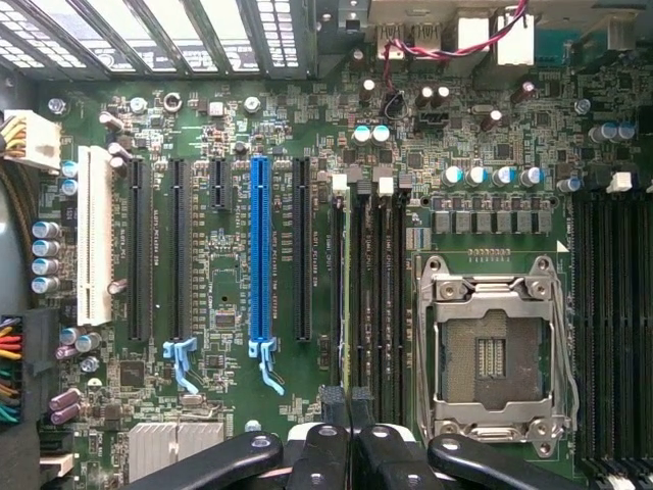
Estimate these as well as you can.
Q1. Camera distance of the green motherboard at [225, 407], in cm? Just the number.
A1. 20.4

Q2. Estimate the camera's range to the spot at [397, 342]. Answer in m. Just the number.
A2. 0.203

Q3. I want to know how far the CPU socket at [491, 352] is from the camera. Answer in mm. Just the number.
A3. 203

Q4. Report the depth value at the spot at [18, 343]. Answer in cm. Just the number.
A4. 18.1

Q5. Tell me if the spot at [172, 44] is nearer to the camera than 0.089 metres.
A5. nope

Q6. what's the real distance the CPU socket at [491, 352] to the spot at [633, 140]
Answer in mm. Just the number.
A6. 134

